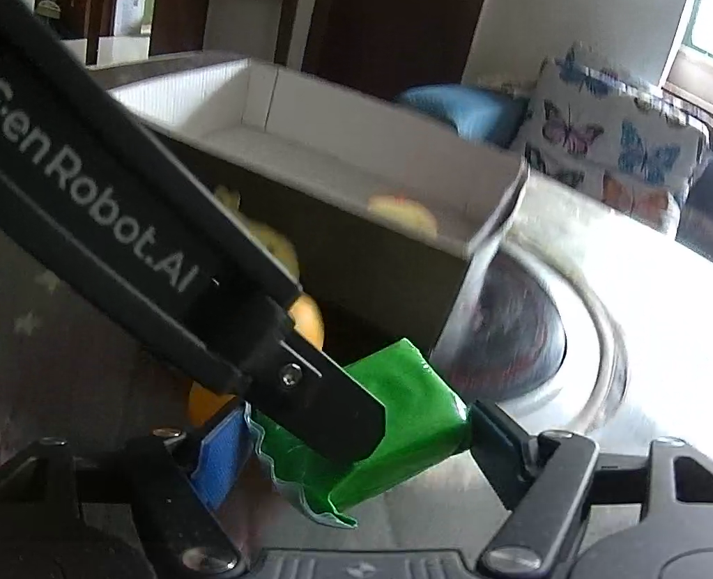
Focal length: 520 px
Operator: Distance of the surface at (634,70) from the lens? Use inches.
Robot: Looks like 64.4 in.
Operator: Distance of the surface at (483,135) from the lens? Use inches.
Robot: Looks like 57.6 in.
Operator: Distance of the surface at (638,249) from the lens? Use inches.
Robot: Looks like 19.6 in.
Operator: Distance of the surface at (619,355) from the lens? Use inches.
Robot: Looks like 13.0 in.
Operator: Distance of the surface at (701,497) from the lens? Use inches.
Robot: Looks like 2.6 in.
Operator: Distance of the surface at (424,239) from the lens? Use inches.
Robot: Looks like 10.3 in.
